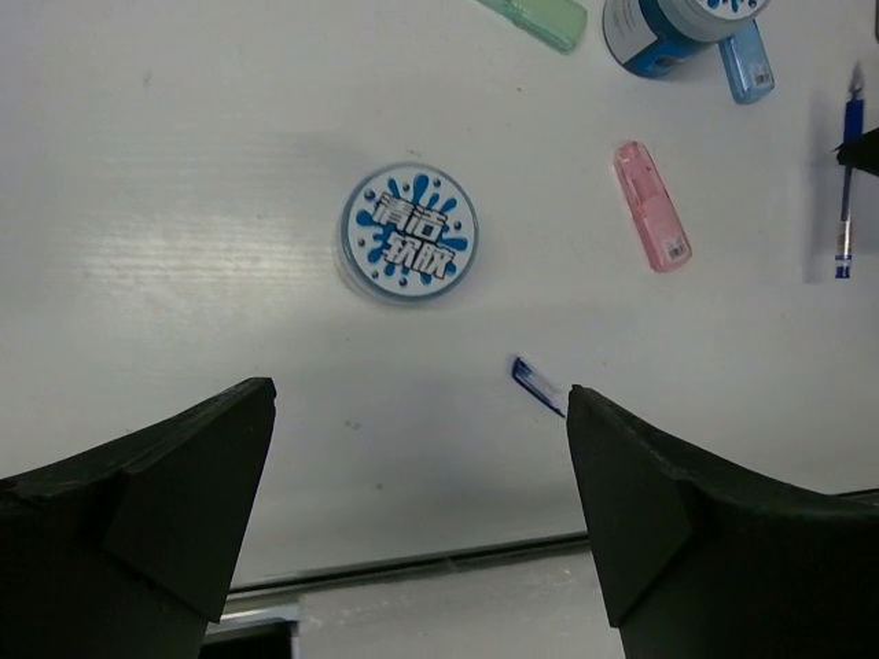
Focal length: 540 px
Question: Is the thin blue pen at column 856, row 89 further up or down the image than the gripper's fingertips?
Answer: up

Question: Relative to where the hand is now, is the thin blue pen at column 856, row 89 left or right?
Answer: right

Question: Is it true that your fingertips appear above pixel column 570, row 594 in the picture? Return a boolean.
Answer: true

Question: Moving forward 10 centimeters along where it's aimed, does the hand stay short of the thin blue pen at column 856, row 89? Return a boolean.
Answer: true

